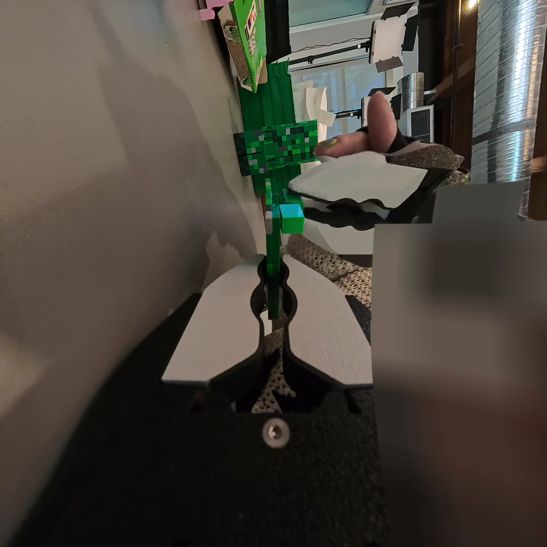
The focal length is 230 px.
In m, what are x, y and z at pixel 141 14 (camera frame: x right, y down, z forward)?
(-0.068, -0.133, 0.118)

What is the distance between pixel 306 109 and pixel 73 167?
2.003ft

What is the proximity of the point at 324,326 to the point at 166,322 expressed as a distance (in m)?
0.056

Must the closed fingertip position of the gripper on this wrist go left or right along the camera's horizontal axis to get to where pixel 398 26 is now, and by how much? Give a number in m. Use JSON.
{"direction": "right", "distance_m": 0.827}

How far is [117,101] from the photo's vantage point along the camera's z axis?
9.0cm

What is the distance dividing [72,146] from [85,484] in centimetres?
8.4

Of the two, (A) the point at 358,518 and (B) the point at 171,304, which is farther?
(B) the point at 171,304

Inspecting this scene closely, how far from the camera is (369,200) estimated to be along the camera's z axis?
14.3cm

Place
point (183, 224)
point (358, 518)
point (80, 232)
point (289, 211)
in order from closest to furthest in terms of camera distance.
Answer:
point (358, 518) → point (80, 232) → point (289, 211) → point (183, 224)

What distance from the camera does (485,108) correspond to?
6.699 ft

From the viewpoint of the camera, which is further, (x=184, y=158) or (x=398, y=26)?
(x=398, y=26)

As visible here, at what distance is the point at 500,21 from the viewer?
5.926ft

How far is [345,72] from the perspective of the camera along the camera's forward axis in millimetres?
3646

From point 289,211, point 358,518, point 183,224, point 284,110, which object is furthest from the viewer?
point 284,110

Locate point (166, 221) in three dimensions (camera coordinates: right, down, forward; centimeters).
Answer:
(-5.4, -2.6, 11.6)

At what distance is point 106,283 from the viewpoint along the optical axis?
0.072m

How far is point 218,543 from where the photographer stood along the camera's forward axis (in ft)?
0.120

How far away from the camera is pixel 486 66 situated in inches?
78.04

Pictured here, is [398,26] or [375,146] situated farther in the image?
[398,26]

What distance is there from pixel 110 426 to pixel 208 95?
29.4 centimetres

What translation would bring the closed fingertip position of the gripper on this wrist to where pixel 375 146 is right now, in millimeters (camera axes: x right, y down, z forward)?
(70, -78, 14)

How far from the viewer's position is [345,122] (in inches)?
150.96

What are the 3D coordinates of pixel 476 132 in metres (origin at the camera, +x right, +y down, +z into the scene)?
(1.916, -1.329, 2.166)

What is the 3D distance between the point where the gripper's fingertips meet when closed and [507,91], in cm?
293.9

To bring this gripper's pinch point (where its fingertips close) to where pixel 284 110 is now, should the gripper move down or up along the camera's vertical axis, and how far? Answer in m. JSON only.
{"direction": "up", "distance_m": 0.388}

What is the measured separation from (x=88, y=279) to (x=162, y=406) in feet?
0.135

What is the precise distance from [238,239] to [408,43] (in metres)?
2.256
